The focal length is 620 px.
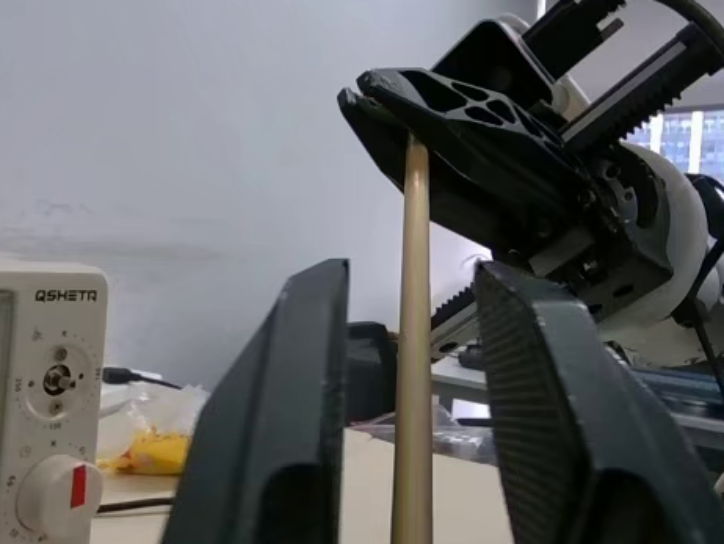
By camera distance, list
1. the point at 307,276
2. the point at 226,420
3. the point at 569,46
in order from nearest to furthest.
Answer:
1. the point at 226,420
2. the point at 307,276
3. the point at 569,46

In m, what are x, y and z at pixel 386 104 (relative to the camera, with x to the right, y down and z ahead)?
(0.006, -0.040, 0.146)

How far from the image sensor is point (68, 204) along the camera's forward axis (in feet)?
2.459

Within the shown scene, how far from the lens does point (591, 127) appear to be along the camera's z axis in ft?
0.599

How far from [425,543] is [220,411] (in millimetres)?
39

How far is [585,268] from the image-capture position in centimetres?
19.5

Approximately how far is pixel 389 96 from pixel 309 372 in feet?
0.311

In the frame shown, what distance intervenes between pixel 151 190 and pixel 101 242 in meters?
0.105

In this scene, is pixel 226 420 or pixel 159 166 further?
pixel 159 166

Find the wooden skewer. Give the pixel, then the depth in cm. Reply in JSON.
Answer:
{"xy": [411, 336], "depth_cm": 10.8}

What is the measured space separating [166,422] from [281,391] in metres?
0.635

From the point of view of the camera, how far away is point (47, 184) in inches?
28.52

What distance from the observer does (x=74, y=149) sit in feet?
2.462

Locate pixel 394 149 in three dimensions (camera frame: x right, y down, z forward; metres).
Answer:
(0.008, -0.031, 0.153)

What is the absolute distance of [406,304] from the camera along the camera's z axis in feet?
0.365

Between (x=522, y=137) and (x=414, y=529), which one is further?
(x=522, y=137)

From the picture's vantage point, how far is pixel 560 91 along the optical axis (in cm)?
20.3

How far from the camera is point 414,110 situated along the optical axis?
145 mm
